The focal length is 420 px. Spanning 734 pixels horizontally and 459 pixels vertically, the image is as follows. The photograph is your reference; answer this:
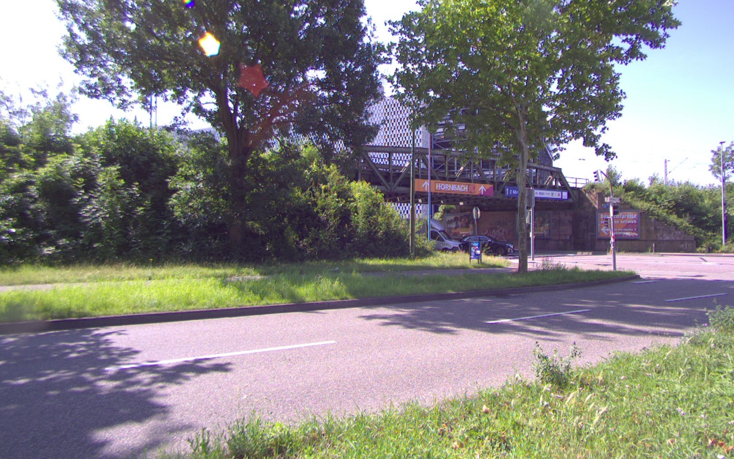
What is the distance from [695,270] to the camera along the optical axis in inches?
734

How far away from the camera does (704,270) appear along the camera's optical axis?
1898cm

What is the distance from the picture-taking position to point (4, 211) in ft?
58.2

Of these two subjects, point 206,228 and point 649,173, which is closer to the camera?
point 206,228

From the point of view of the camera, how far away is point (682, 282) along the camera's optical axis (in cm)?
1375

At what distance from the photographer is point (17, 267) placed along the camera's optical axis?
15.4 m

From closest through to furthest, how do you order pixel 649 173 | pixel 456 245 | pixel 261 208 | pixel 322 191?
pixel 261 208 < pixel 322 191 < pixel 456 245 < pixel 649 173

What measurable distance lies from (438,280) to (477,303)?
13.4 ft

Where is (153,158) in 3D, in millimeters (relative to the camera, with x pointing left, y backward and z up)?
(11591, -23242, 3687)

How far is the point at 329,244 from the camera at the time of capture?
2252 centimetres

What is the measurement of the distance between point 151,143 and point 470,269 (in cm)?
1834

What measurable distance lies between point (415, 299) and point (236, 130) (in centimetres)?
1404

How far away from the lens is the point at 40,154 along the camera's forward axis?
72.6 feet

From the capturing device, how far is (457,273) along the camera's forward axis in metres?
15.1

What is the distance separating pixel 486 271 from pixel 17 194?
2004 cm

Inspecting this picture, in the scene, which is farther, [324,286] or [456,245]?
[456,245]

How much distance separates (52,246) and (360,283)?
14.6 metres

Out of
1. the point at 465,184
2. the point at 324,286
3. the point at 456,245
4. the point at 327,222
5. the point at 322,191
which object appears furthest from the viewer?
the point at 465,184

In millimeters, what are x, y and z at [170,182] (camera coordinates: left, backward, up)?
(8825, -19198, 2052)

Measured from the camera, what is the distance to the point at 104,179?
19.7m

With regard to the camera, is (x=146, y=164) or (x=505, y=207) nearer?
(x=146, y=164)

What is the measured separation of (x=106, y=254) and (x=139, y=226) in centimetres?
187

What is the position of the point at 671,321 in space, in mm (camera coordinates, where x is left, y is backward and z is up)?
(-5260, -7192, -1529)
